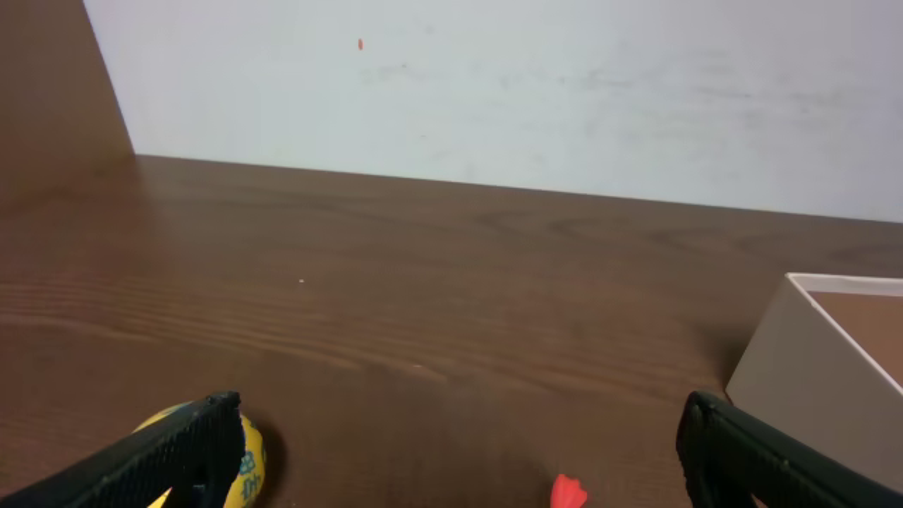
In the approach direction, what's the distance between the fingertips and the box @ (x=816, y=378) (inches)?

Around 4.5 inches forward.

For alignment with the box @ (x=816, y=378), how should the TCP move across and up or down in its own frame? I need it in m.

The gripper should go 0.190 metres to the right and 0.092 metres down.

